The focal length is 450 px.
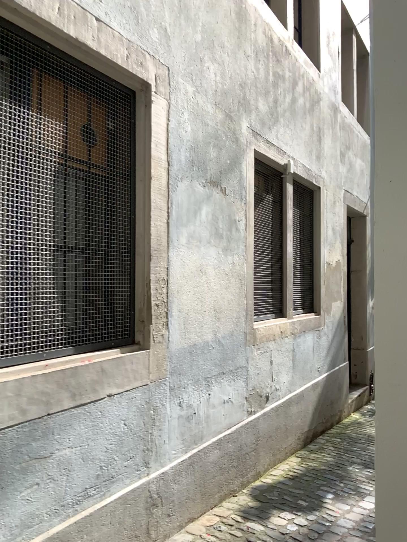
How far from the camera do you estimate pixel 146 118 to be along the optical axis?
7.25ft

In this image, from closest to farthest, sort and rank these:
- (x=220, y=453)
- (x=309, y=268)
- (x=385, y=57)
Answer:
(x=385, y=57) → (x=220, y=453) → (x=309, y=268)

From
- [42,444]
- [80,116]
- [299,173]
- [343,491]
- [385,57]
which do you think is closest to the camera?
[385,57]

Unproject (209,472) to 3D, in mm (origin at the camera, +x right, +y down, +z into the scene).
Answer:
(32, 1178, 2627)

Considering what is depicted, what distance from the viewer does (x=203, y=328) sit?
2.62m

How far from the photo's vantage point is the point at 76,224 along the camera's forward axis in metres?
1.91

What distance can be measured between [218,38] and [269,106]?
2.71 ft

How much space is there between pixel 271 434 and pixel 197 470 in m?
1.08

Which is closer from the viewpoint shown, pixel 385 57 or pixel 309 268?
pixel 385 57

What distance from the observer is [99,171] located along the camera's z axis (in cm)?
210

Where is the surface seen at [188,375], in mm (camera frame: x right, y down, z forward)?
(-86, 578, 2482)

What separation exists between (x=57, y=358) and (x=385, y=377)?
1.24 m

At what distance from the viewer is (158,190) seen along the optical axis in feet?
7.36

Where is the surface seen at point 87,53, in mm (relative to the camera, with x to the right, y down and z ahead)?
(-481, -889, 1856)

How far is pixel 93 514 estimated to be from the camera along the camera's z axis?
1833 mm

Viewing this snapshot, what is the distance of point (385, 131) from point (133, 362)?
1.43m

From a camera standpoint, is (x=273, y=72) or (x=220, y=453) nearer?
(x=220, y=453)

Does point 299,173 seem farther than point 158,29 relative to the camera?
Yes

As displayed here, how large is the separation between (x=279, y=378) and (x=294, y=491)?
0.89 metres

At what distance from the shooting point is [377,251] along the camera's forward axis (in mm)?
1242

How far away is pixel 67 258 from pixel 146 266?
0.43 metres

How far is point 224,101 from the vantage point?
9.41 feet

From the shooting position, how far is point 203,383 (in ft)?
8.59
